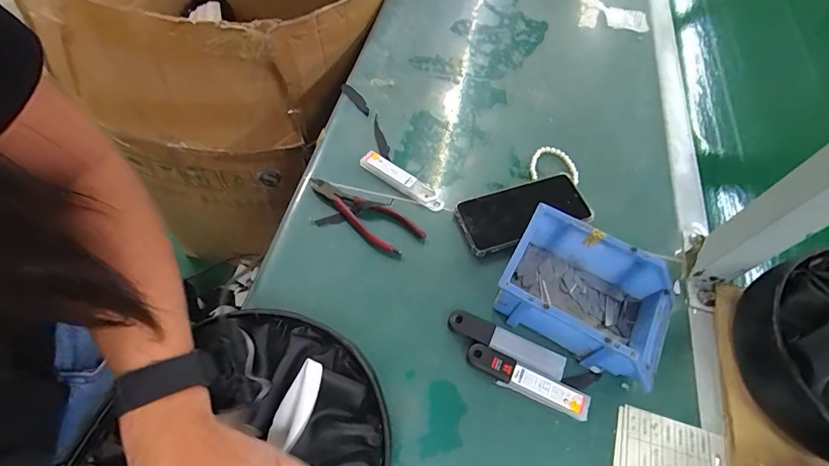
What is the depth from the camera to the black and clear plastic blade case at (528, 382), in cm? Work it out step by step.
Edge pixels: (467, 353), (587, 413)
True size across the view ≈ 13.9 cm
Size in pixels = √((587 - 467)² + (413 - 353)²) = 134 px
Focal length ≈ 420 px
Distance = focal length × true size / size in pixels = 420 × 13.9 / 134 = 43.6 cm
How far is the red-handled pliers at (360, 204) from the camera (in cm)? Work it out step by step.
Edge pixels: (310, 183), (400, 251)
True size across the view ≈ 14.1 cm
Size in pixels = √((400 - 310)² + (251 - 183)²) = 113 px
Distance = focal length × true size / size in pixels = 420 × 14.1 / 113 = 52.4 cm
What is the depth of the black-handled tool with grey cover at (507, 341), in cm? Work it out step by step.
Edge pixels: (449, 316), (564, 370)
True size across the view ≈ 13.6 cm
Size in pixels = √((564 - 449)² + (370 - 316)²) = 127 px
Distance = focal length × true size / size in pixels = 420 × 13.6 / 127 = 45.0 cm
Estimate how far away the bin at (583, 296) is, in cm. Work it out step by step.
Edge pixels: (510, 259), (666, 335)
True size across the view ≈ 18.6 cm
Size in pixels = √((666 - 510)² + (335 - 259)²) = 174 px
Distance = focal length × true size / size in pixels = 420 × 18.6 / 174 = 44.9 cm
